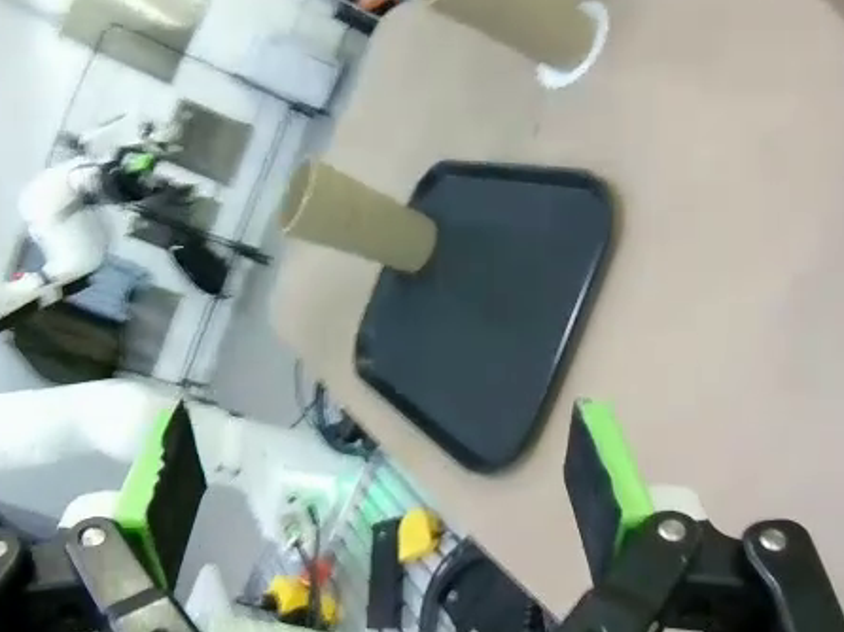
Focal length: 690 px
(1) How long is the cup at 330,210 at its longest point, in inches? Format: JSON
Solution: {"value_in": 6.6}
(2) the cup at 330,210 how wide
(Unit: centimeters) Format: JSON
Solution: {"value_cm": 6.9}
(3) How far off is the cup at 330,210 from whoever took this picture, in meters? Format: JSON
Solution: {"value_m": 0.671}
